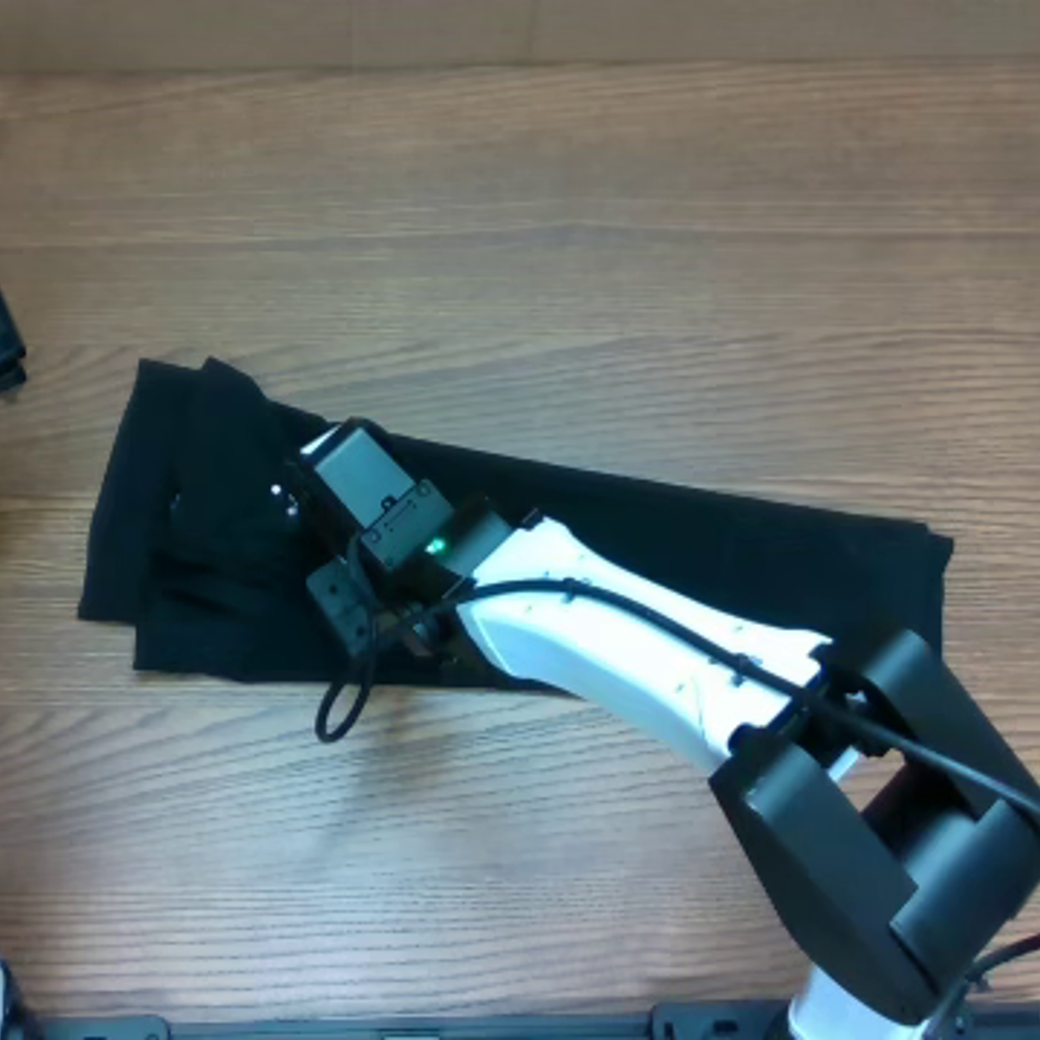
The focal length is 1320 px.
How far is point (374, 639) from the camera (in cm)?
81.3
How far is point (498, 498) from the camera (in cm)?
65.3
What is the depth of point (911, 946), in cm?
46.2
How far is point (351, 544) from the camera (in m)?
0.715
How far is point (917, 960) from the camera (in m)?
0.464
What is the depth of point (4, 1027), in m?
0.686
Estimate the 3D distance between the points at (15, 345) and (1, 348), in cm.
0.8
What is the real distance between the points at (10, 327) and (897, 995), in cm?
52.9
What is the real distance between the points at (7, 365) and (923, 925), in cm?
52.8
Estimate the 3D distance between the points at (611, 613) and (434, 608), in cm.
10.6
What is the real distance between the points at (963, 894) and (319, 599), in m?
0.422
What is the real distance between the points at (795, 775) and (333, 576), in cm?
39.5
